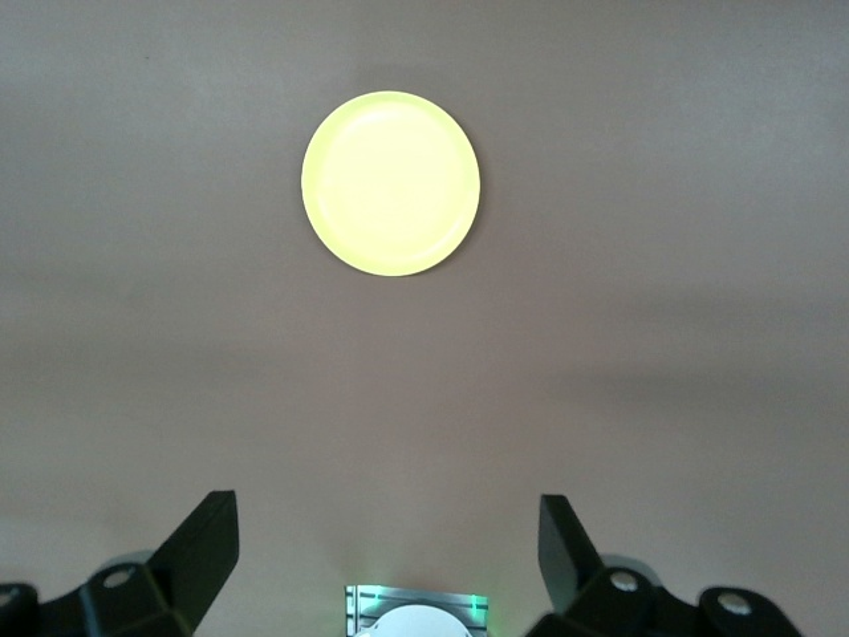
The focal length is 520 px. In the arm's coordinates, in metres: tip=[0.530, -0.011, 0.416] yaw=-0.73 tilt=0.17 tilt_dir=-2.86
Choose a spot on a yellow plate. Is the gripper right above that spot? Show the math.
Yellow plate: at (390, 178)
Where the gripper would land: (449, 276)
Offset right in the picture: about -0.062 m
Offset up in the picture: about 0.105 m
Picture right, in the arm's axes = (cos(yaw), sin(yaw)) = (cos(-0.73), sin(-0.73)) = (0.745, -0.667)
Picture up, in the arm's axes = (-sin(yaw), cos(yaw)) = (0.667, 0.745)
Move = offset right * picture right + offset up * picture up = -0.062 * (0.745, -0.667) + 0.105 * (0.667, 0.745) = (0.024, 0.120) m
New position = tip + move = (0.530, -0.011) + (0.024, 0.120) = (0.554, 0.109) m
Distance to move = sqrt(0.024^2 + 0.120^2) = 0.122 m
Lined up (within 0.02 m)? 0.122 >= 0.02, so no
